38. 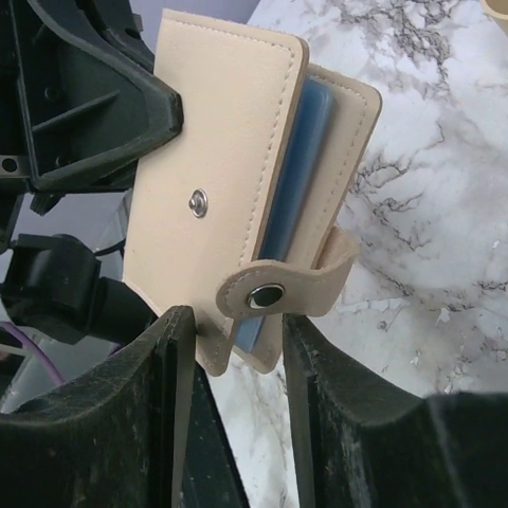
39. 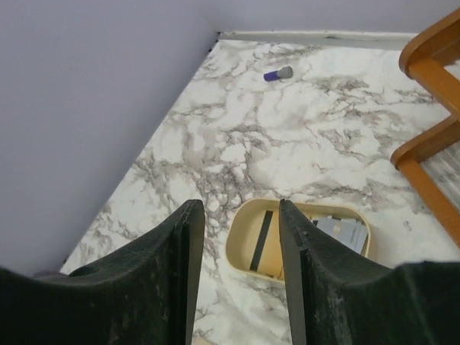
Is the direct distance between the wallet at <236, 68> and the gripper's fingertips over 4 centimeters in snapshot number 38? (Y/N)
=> Y
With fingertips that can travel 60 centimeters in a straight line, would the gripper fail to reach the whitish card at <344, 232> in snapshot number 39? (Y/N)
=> N
